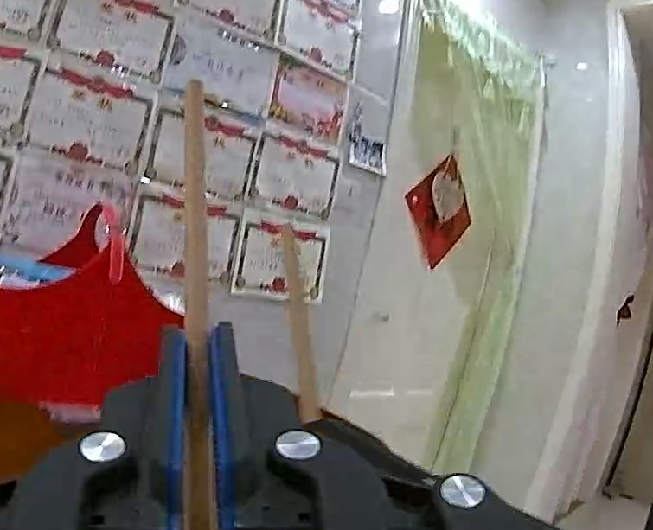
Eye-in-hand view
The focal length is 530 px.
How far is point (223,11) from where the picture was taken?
Close to 4 ft.
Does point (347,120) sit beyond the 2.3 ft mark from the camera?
yes
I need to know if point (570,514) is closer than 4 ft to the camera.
no
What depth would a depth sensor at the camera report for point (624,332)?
I'd estimate 8 ft.
